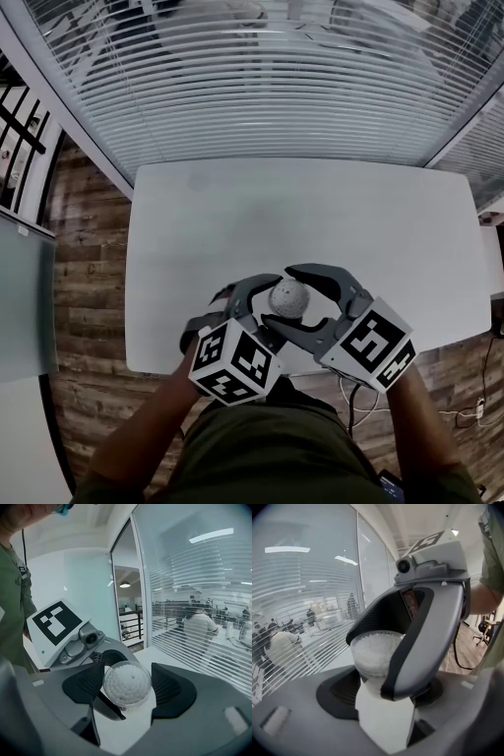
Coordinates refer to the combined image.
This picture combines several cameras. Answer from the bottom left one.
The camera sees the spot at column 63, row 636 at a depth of 9.8 cm.
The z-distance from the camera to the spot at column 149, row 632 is 66.8 cm.
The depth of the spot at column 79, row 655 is 11.1 cm.
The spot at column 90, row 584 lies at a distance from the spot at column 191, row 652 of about 159.3 cm.
